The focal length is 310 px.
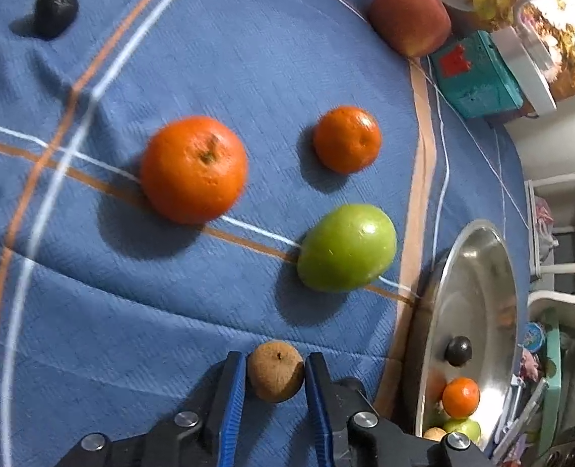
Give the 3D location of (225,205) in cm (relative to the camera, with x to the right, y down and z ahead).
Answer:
(-2.1, -1.0, 10.5)

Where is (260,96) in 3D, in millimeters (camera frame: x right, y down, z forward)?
(-13, -71, 147)

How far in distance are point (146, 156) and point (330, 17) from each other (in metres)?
0.189

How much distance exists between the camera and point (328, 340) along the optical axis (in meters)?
0.151

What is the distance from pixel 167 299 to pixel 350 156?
0.108 metres

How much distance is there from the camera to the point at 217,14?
14.0 centimetres

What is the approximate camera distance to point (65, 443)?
7.4 centimetres

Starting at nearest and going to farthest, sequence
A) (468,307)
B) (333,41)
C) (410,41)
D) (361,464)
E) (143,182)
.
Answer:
1. (361,464)
2. (143,182)
3. (333,41)
4. (410,41)
5. (468,307)

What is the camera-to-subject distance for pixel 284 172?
0.491 feet

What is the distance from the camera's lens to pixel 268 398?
0.368ft

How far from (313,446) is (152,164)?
15.6 centimetres

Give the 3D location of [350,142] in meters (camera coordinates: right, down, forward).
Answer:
(0.031, -0.045, 0.146)

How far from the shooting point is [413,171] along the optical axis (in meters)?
0.211

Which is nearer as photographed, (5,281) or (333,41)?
(5,281)

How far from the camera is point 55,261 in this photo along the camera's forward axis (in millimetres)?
87

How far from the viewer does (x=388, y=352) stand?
0.577 feet

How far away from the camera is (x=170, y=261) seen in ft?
0.371

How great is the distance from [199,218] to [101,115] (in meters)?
0.061

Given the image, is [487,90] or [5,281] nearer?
[5,281]

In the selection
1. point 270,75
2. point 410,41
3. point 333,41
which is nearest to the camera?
point 270,75

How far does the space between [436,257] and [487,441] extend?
0.211m

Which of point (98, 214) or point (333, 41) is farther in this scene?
point (333, 41)

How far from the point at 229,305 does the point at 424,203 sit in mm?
165
